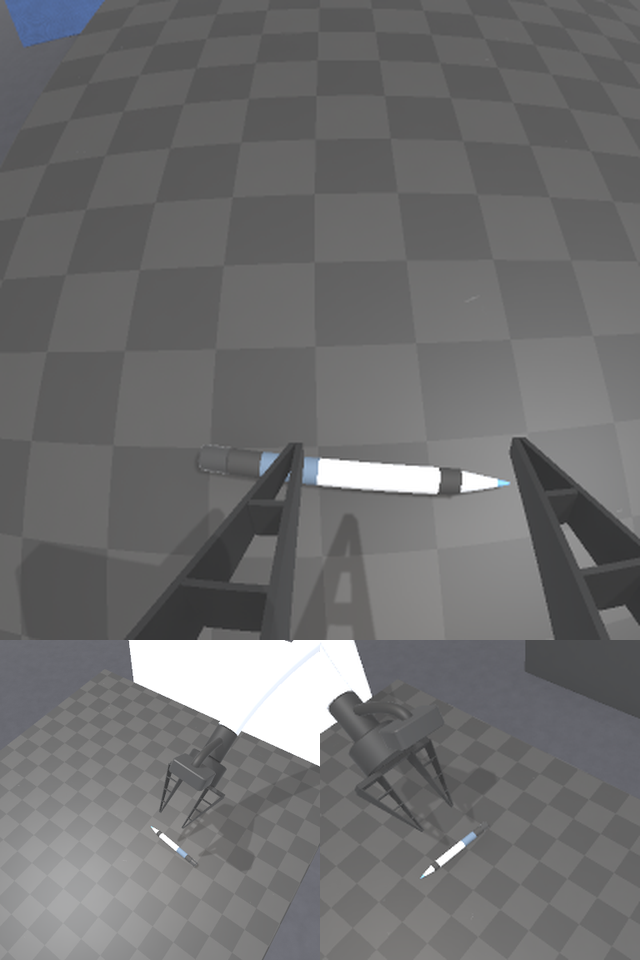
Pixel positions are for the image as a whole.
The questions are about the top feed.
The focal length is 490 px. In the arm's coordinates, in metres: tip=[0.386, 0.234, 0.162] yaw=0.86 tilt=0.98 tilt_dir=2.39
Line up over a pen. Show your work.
Pen: at (349, 473)
Where the gripper would land if it went straight down: (380, 497)
Offset right in the picture ≈ -0.013 m
Offset up in the picture ≈ 0.007 m
Picture right, in the arm's axes = (cos(yaw), sin(yaw)) = (cos(0.86), sin(0.86)) = (0.652, 0.758)
Picture up, in the arm's axes = (-sin(yaw), cos(yaw)) = (-0.758, 0.652)
Move = offset right × picture right + offset up × picture up = -0.013 × (0.652, 0.758) + 0.007 × (-0.758, 0.652) = (-0.014, -0.005) m
New position = tip + move = (0.386, 0.234) + (-0.014, -0.005) = (0.372, 0.229) m
Distance to move = √((-0.014)² + (-0.005)²) = 0.015 m
Lined up before moving (within 0.02 m)? 0.015 < 0.02, so yes
